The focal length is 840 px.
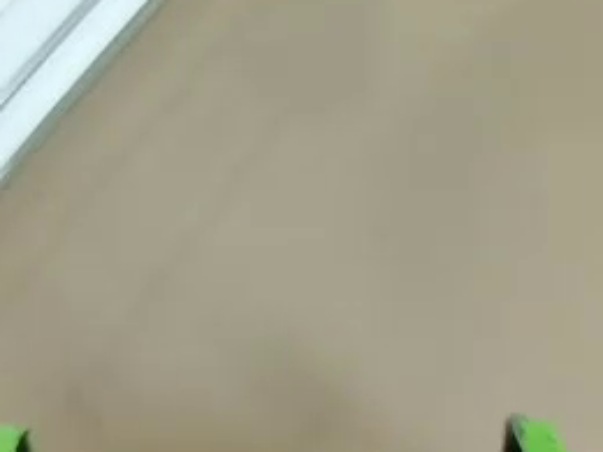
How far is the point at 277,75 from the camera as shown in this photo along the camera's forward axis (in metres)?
0.290

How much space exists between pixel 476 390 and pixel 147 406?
114 millimetres

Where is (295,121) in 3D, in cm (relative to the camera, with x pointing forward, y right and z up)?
(28.9, -0.2, 3.6)

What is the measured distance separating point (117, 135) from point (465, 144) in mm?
123

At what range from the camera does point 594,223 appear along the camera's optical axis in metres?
0.308

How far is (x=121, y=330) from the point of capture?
0.268 meters

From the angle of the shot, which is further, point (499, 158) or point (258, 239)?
point (499, 158)

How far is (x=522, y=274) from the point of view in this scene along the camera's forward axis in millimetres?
299

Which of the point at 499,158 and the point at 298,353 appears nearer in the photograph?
the point at 298,353

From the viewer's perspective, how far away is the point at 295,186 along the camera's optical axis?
28.6 centimetres

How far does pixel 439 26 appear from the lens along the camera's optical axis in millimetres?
305

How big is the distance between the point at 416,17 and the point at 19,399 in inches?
7.63

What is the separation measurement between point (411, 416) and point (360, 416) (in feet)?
0.060

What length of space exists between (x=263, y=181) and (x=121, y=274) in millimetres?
57

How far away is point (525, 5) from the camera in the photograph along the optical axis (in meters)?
0.314

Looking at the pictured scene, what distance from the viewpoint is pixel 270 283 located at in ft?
0.919

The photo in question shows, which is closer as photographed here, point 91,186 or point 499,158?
point 91,186

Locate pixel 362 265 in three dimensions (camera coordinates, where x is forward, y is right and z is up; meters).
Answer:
(0.288, 0.021, -0.014)

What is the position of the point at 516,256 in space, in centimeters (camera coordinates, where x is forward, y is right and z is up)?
(30.0, 7.8, -1.1)

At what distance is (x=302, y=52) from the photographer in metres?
0.293

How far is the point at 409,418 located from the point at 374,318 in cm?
3.7
